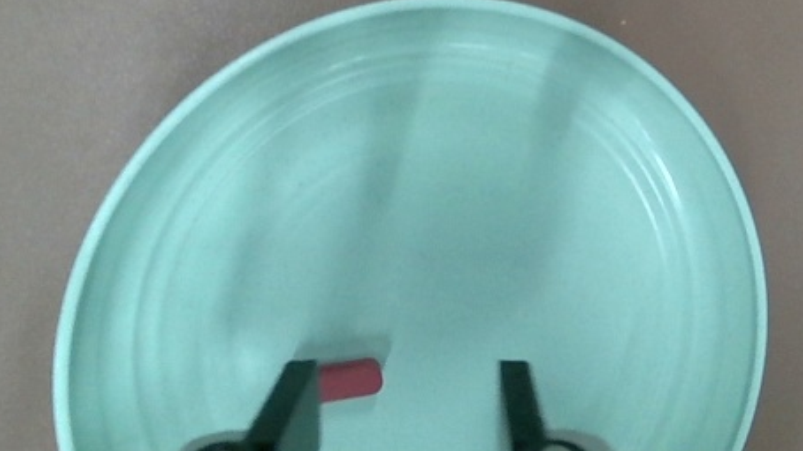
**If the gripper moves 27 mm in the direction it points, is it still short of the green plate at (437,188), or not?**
Yes.

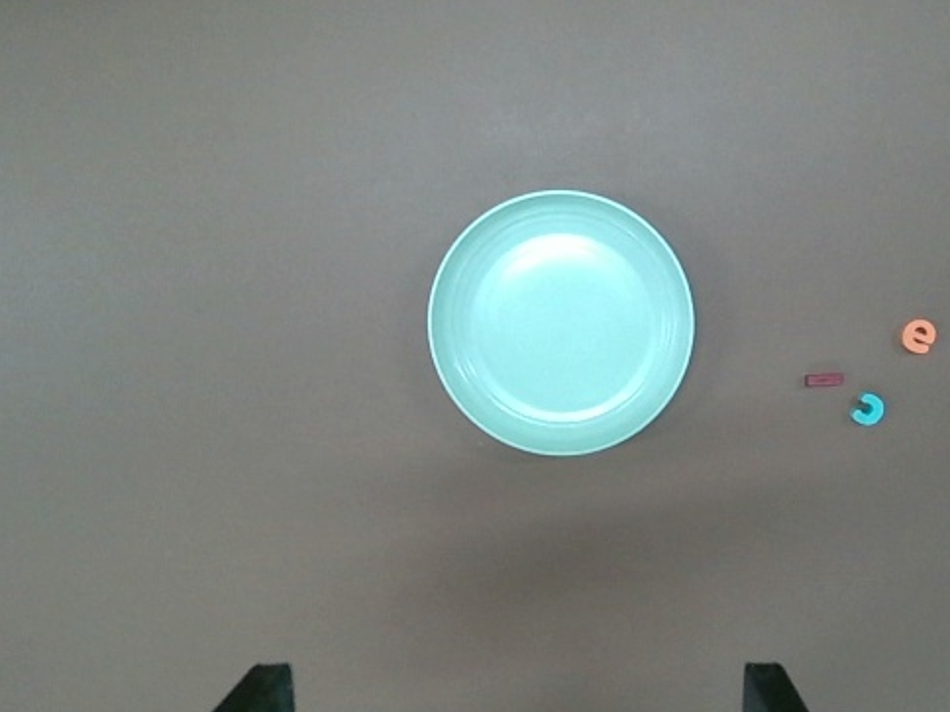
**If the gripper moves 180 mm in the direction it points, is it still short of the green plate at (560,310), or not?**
Yes.

